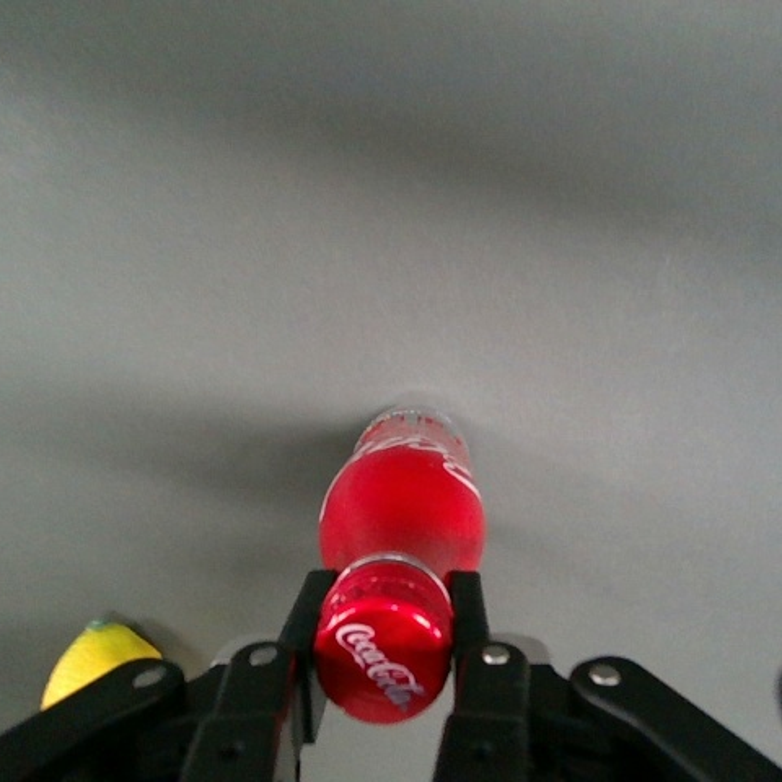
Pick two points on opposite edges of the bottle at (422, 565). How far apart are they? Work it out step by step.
Real size ≈ 4.0 cm
Endpoints: (325, 563), (476, 567)
Size in the image = √((476 − 325)² + (567 − 563)²) = 151 px
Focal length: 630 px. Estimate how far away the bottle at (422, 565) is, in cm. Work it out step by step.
Distance from the camera = focal length × real size ÷ size in the image = 630 × 4.0 ÷ 151 = 16.7 cm
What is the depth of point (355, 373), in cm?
30.6
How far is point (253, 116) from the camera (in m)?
0.294
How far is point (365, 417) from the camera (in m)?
0.308
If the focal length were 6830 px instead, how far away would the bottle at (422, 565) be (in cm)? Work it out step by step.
Distance from the camera = focal length × real size ÷ size in the image = 6830 × 4.0 ÷ 151 = 180.9 cm
